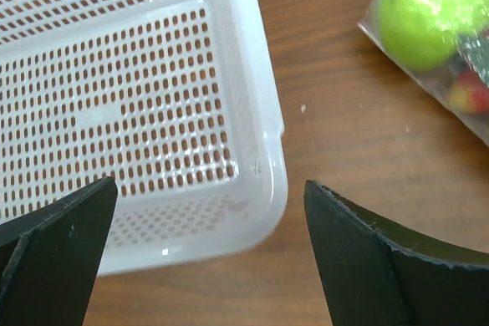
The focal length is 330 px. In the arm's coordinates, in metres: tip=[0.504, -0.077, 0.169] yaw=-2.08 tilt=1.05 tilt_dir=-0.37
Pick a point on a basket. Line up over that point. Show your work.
Basket: pixel (110, 48)
Going straight down, the gripper lands at: (252, 192)
Error right in the picture ≈ -0.148 m
Error up in the picture ≈ 0.149 m
Picture right, in the arm's axes = (cos(yaw), sin(yaw)) = (cos(-2.08), sin(-2.08)) = (-0.487, -0.873)
Picture up, in the arm's axes = (-sin(yaw), cos(yaw)) = (0.873, -0.487)
Move = error right × picture right + error up × picture up = -0.148 × (-0.487, -0.873) + 0.149 × (0.873, -0.487) = (0.202, 0.057) m
Target = tip + move = (0.504, -0.077) + (0.202, 0.057) = (0.706, -0.020) m
Length of the move = √(0.202² + 0.057²) = 0.210 m
Lined up to begin with (within 0.02 m)? 0.210 ≥ 0.02, so no
